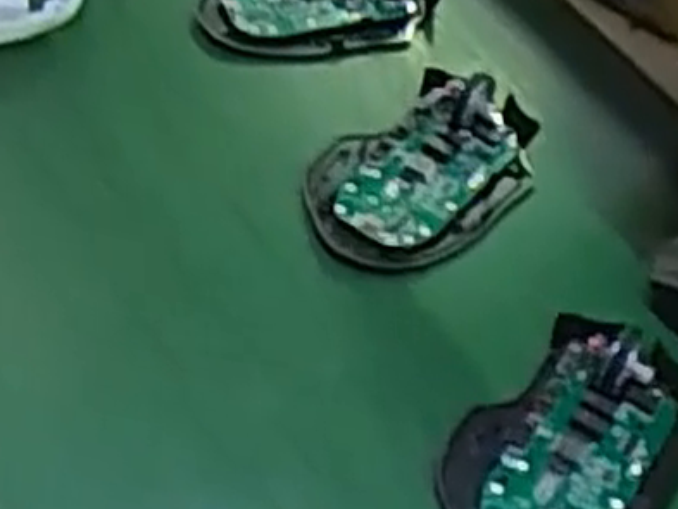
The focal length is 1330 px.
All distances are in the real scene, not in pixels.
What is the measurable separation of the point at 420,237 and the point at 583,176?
0.312 ft

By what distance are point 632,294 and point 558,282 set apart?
30mm

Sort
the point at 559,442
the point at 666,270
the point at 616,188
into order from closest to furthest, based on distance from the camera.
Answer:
the point at 559,442
the point at 666,270
the point at 616,188

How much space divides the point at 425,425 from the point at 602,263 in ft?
0.364

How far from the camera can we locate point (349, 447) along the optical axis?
1.604 feet

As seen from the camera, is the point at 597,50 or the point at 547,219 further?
the point at 597,50

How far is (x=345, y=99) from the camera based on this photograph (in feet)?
1.994

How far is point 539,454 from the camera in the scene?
470 millimetres

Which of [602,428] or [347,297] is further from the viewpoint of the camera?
[347,297]

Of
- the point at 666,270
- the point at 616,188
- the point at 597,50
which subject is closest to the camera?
the point at 666,270

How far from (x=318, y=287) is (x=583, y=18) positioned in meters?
0.251

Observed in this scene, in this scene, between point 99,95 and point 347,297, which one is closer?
point 347,297

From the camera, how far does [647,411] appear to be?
485 mm

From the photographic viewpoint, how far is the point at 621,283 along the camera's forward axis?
0.531 metres

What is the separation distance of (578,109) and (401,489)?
24.6cm

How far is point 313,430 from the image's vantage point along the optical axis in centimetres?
49.7

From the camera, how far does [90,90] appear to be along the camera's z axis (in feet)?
2.015

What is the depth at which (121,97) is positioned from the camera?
2.011 feet

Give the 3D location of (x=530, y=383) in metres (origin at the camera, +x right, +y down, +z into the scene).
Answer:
(0.072, 0.048, 0.497)

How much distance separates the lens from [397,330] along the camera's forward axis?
0.521 meters

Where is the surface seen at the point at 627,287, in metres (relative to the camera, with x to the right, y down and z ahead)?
(0.115, 0.013, 0.529)

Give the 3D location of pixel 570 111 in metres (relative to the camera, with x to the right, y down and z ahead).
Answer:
(0.111, -0.069, 0.633)

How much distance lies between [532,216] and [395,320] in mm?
85
